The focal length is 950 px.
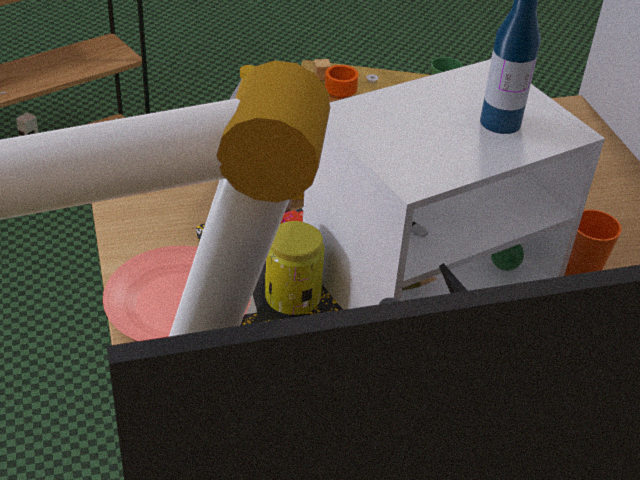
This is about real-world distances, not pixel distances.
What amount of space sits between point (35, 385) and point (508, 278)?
4.475 feet

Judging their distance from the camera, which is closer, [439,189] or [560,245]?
[439,189]

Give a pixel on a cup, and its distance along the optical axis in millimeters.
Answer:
(590, 248), 1487 millimeters

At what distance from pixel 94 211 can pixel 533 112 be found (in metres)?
0.752

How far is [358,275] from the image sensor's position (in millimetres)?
1399

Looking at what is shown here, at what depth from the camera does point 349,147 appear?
51.48 inches

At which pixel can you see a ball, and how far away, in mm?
(508, 258), 1517 mm

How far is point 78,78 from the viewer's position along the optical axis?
9.496ft

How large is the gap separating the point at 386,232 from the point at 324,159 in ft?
0.549

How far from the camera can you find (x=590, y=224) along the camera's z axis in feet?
5.059

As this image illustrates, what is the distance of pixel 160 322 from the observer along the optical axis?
4.702ft

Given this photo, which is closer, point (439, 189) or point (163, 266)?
point (439, 189)

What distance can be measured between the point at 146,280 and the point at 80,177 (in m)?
0.652

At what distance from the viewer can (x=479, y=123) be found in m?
1.372

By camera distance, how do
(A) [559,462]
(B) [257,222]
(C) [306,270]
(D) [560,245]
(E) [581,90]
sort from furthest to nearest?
(E) [581,90]
(D) [560,245]
(C) [306,270]
(A) [559,462]
(B) [257,222]

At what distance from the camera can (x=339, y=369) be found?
0.840 metres

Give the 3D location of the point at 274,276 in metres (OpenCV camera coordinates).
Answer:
(-0.068, 0.055, 1.423)

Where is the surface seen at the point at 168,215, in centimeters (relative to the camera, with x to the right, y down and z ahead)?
(-26.1, -4.2, 163.8)

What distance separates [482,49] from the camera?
12.618 feet
